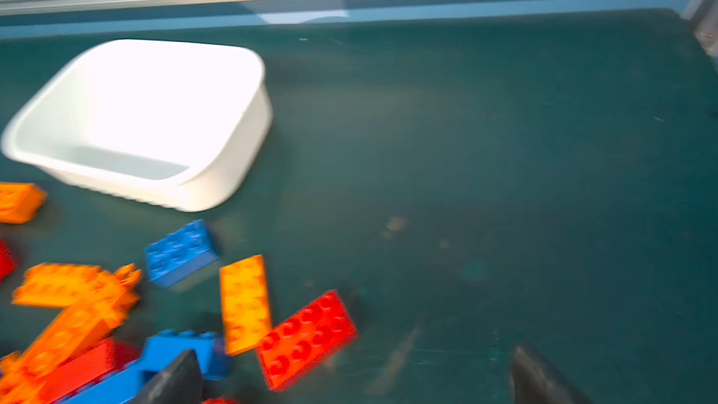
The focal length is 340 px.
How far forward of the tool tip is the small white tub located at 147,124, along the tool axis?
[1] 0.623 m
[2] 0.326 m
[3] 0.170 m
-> [2]
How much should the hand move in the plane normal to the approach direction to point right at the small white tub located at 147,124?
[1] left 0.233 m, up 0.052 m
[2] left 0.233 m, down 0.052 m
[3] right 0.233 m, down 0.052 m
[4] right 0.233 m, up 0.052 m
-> [2]
